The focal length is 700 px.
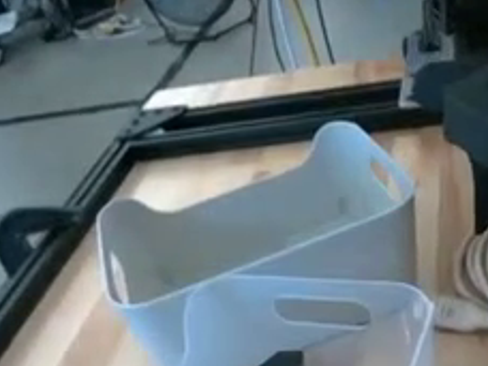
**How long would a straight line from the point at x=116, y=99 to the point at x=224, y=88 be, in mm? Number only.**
2529

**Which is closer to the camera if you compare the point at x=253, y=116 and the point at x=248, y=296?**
point at x=248, y=296

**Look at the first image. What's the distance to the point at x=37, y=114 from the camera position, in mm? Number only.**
3406

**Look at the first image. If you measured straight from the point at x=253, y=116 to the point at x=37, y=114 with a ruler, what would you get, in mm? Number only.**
2810

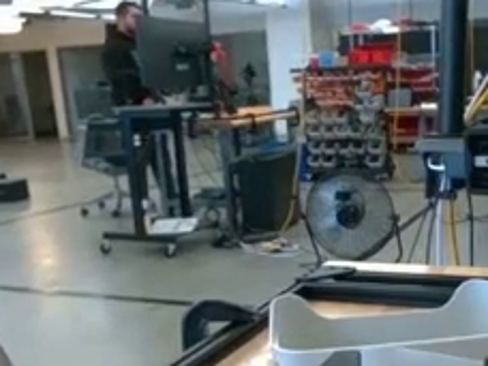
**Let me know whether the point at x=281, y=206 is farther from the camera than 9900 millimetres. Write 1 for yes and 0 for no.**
0

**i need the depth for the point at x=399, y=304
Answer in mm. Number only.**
784

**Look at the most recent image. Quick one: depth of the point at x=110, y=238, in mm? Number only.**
4847

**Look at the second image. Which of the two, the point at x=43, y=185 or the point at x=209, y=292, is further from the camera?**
point at x=43, y=185

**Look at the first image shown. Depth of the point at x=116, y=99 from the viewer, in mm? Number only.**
3314

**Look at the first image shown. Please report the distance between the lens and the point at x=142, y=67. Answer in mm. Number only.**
3596

